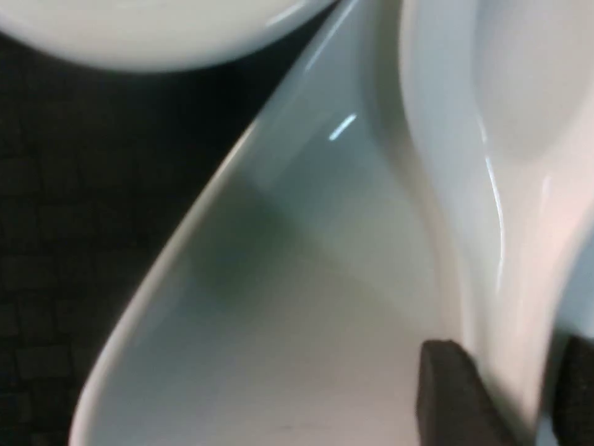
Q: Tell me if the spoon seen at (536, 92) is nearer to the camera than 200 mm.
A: yes
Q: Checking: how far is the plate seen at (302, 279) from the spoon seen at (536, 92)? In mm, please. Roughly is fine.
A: 65 mm
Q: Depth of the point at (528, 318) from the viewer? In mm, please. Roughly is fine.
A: 116 mm
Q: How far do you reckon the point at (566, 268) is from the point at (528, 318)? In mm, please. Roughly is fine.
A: 15 mm
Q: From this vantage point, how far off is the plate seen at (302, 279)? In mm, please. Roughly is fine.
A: 129 mm
